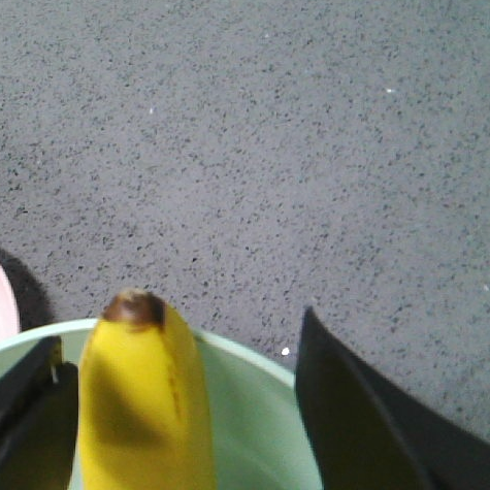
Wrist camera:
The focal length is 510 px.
Is the bowl located at (262,448) inside 20 cm of the manipulator's finger tips? (Y/N)
=> Y
Is the banana located at (145,438) inside 1 cm of the manipulator's finger tips? (Y/N)
=> N
